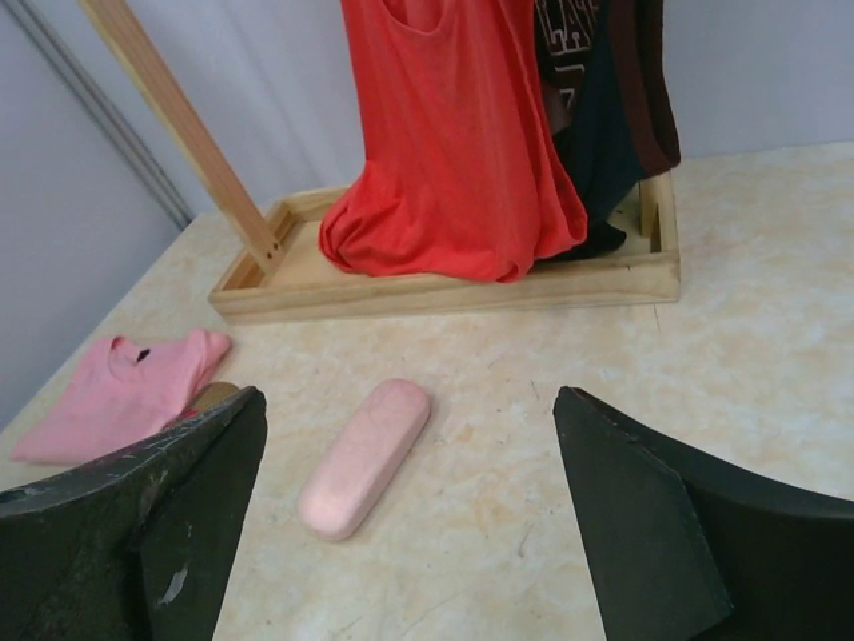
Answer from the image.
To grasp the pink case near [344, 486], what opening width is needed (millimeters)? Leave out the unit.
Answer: 60
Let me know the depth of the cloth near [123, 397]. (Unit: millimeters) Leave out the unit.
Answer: 654
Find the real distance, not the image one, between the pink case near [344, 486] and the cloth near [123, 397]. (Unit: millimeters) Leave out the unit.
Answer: 381
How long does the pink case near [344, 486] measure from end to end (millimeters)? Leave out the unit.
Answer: 154
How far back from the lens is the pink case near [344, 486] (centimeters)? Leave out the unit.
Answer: 44.2
